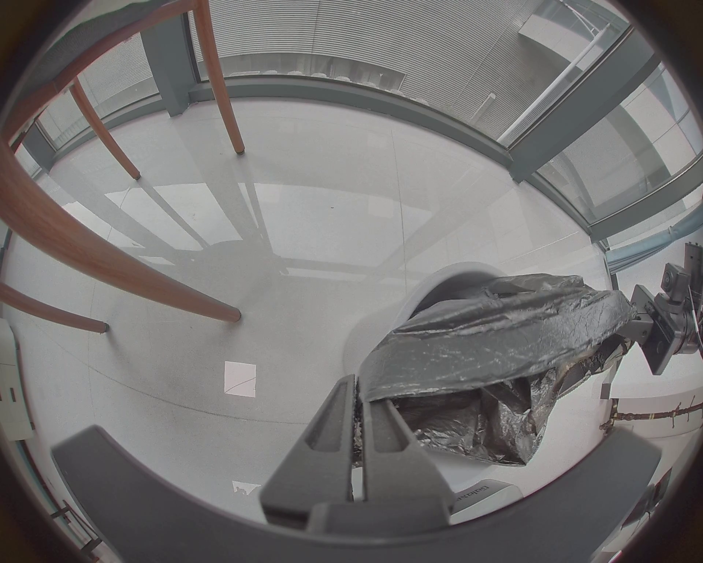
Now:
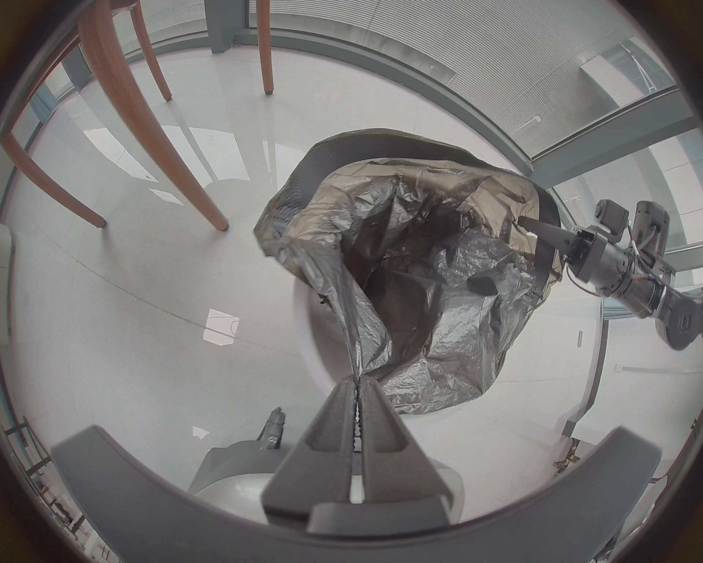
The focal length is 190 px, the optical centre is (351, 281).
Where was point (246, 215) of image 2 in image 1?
[256, 296]
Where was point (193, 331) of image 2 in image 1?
[236, 425]
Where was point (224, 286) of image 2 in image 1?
[256, 376]
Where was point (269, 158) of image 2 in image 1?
[261, 228]
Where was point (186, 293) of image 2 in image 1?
[218, 391]
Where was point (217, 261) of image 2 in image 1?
[241, 353]
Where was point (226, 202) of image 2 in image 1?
[231, 289]
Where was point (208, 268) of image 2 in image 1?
[233, 362]
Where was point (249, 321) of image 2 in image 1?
[291, 404]
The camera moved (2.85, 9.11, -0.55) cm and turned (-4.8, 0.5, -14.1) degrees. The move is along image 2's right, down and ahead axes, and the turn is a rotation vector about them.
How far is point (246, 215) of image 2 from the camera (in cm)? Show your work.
Match in image 1: (256, 296)
Lens distortion: too large to triangulate
Depth by eye ≈ 34.0 cm
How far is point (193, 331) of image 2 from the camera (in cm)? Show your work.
Match in image 1: (236, 425)
Lens distortion: too large to triangulate
Depth by eye ≈ 29.4 cm
